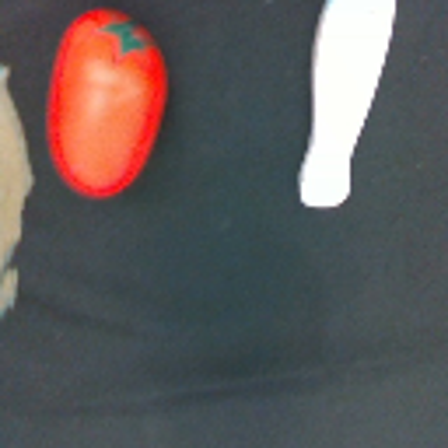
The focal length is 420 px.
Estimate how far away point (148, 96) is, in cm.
20.8
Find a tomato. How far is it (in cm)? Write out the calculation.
Location: (106, 96)
Endpoints: (51, 94), (158, 115)
Size in the image = sqrt((158 - 51)^2 + (115 - 94)^2) = 109 px
True size ≈ 5.2 cm
Distance = focal length * true size / size in the image = 420 * 5.2 / 109 = 20.0 cm
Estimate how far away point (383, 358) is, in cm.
30.5
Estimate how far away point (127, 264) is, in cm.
27.5
